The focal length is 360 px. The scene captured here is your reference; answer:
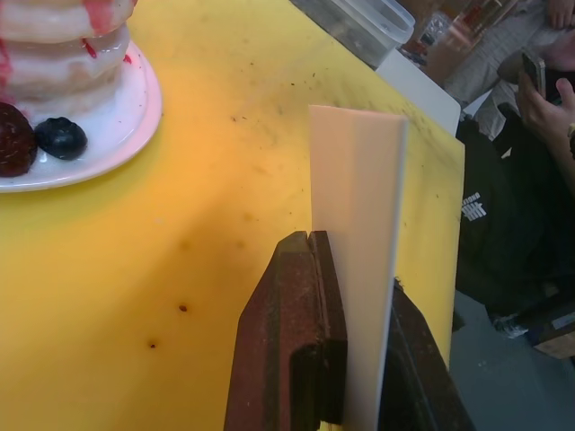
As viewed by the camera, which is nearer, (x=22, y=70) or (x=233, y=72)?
(x=22, y=70)

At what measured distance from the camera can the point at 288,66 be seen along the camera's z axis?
0.273 m

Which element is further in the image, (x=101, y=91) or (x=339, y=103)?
(x=339, y=103)

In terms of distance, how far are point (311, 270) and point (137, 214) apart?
84 millimetres

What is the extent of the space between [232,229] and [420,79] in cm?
52.7

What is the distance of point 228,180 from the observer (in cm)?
16.4

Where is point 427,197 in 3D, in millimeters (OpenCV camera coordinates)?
(101, -13, 260)

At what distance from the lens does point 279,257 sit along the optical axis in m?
0.075

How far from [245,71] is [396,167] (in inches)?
8.20

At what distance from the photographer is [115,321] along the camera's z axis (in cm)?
10.3

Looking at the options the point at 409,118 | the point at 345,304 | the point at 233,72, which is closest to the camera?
the point at 345,304

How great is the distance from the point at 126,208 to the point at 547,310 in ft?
3.521

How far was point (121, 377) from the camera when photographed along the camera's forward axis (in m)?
0.096

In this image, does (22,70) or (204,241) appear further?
(204,241)

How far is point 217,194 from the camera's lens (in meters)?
0.155

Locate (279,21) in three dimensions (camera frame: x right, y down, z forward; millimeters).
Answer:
(-9, -176, 323)

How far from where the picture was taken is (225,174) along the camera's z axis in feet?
0.543

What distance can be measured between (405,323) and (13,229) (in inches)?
4.27

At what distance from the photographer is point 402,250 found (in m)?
0.204

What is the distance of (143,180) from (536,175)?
0.925 meters

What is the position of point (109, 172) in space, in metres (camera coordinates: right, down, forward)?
(-0.067, -0.016, 0.132)

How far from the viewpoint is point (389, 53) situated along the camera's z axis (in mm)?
381

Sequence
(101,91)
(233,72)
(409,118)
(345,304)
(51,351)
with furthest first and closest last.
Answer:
(409,118), (233,72), (101,91), (51,351), (345,304)
